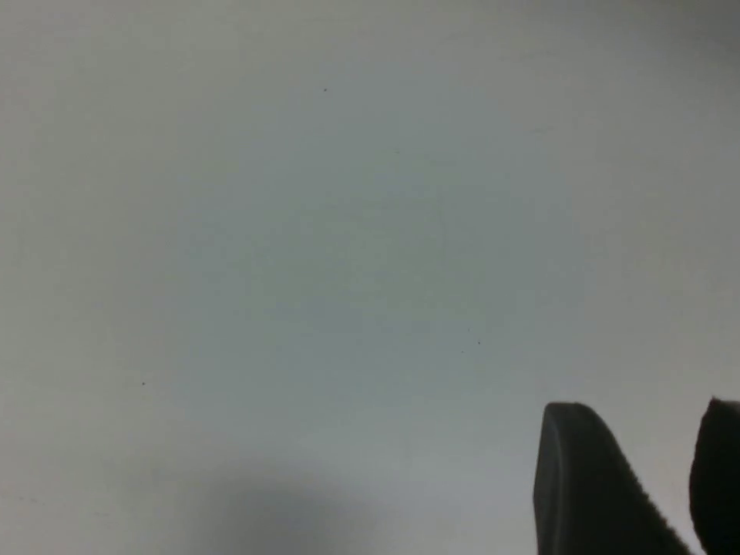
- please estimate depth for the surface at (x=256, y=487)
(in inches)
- Approximately 12 inches.
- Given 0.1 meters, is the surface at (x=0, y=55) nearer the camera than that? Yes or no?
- No.
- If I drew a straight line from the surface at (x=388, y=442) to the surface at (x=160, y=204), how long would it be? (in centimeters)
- Approximately 14 centimeters.
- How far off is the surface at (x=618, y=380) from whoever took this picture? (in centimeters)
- Approximately 31 centimeters.
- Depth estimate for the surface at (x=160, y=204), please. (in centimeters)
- Approximately 27 centimeters.
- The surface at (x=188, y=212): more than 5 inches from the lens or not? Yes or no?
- Yes.
